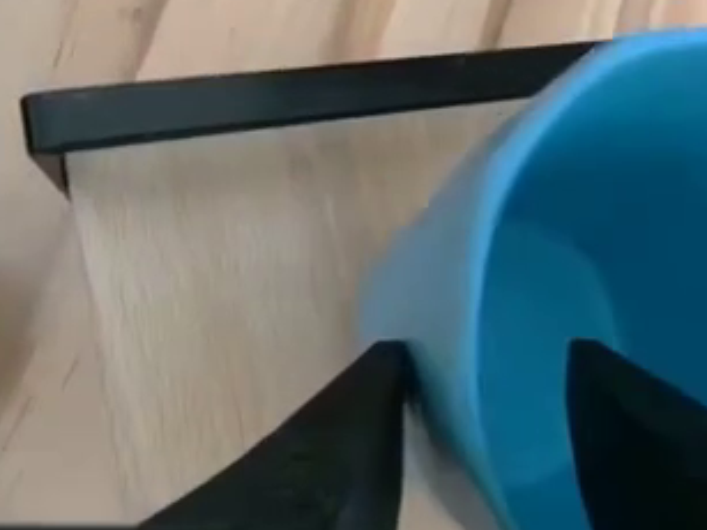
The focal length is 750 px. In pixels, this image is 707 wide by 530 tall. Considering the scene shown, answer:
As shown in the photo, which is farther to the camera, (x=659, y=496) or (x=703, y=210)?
(x=703, y=210)

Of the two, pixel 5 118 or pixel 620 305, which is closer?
pixel 620 305

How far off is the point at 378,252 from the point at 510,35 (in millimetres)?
227

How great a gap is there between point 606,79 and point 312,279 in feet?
0.318

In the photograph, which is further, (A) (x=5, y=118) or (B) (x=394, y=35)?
(B) (x=394, y=35)

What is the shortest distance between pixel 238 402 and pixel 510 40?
263 mm

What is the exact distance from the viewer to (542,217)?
0.161 metres

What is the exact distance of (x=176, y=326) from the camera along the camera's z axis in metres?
0.175

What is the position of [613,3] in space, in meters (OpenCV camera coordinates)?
(0.141, -0.141, 0.385)

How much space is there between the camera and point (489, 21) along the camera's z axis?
1.205ft

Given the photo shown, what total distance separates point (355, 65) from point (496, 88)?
0.107 feet

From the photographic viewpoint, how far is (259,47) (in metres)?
0.340

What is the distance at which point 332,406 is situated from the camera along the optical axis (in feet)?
0.271

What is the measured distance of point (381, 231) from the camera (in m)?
0.187

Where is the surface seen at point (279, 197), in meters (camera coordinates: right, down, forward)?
(-0.017, -0.017, 0.182)

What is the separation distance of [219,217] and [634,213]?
3.71 inches

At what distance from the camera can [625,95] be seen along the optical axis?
11.5 cm

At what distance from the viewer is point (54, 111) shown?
14.6 centimetres

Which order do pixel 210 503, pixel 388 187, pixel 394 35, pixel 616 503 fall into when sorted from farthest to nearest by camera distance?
pixel 394 35 → pixel 388 187 → pixel 616 503 → pixel 210 503

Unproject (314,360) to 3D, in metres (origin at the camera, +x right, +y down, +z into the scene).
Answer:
(-0.009, 0.023, 0.180)

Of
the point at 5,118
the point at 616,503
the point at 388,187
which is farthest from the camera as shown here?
the point at 5,118

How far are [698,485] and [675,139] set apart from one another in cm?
8.2

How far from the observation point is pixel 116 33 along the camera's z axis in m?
0.327
